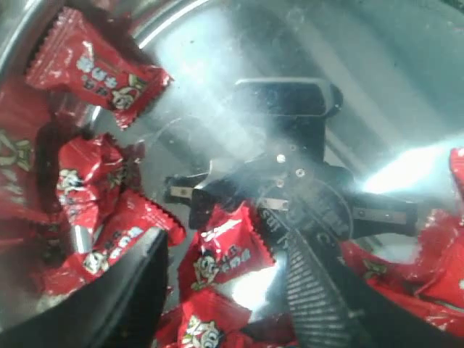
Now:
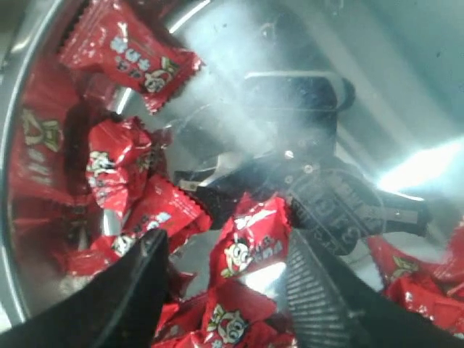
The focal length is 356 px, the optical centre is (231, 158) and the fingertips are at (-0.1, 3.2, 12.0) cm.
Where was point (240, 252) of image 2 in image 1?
[207, 264]
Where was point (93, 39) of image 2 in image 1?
[59, 60]
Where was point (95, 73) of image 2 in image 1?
[63, 92]
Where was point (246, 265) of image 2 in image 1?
[214, 277]
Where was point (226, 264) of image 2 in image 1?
[195, 277]
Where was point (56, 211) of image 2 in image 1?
[30, 230]
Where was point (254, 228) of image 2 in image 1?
[221, 238]
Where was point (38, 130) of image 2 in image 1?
[11, 151]
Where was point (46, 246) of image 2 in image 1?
[21, 265]
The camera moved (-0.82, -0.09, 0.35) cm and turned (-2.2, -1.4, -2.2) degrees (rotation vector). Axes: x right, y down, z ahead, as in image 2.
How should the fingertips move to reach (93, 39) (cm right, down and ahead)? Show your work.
Same point in image 1: (59, 60)
Lens distortion: small
Without the rotation = (59, 60) rotated by (2.2, 1.4, 2.2) degrees = (72, 40)
Shift in x = 72 - 93 = -21 px
Pixels from centre = 72 - 231 = -159 px
Depth = (focal length × move right - pixels from centre × move ahead) / shift = (356 × (-0.82) - (-159) × 0.35) / (-21) = (-291.92 - (-55.65)) / (-21) = -236.27 / (-21) = 11.3 cm
Right of the camera = (x - centre x) × depth / focal length = (93 - 231) × 11.3 / 356 = -4.4 cm
Down from the camera = (y - centre y) × depth / focal length = (39 - 158) × 11.3 / 356 = -3.8 cm
Offset = (right, down, depth) - fingertips = (-4.4, -3.8, 11.3) - (-0.1, 3.2, 12.0) = (-4.3, -7.0, -0.7) cm
Between the fingers? no
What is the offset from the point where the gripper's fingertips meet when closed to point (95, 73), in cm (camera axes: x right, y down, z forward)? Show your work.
Same point in image 1: (63, 92)
Lens distortion: small
Without the rotation = (63, 92) rotated by (2.2, 1.4, 2.2) degrees = (75, 72)
Shift in x = 75 - 95 = -20 px
Pixels from centre = 75 - 231 = -156 px
Depth = (focal length × move right - pixels from centre × move ahead) / shift = (356 × (-0.82) - (-156) × 0.35) / (-20) = (-291.92 - (-54.6)) / (-20) = -237.32 / (-20) = 11.9 cm
Right of the camera = (x - centre x) × depth / focal length = (95 - 231) × 11.9 / 356 = -4.5 cm
Down from the camera = (y - centre y) × depth / focal length = (73 - 158) × 11.9 / 356 = -2.8 cm
Offset = (right, down, depth) - fingertips = (-4.5, -2.8, 11.9) - (-0.1, 3.2, 12.0) = (-4.4, -6.0, -0.1) cm
Between the fingers? no
